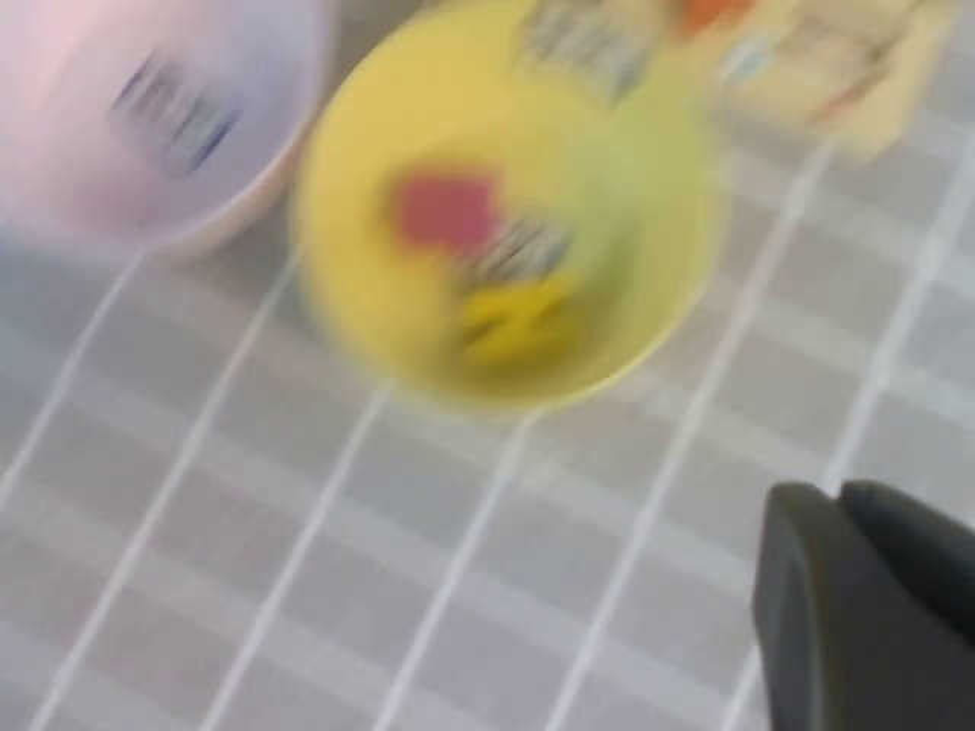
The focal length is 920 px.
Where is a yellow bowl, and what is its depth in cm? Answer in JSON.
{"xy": [459, 92], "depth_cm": 29.8}
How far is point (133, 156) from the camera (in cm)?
32.4
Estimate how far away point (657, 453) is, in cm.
30.4
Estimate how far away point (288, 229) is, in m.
0.32
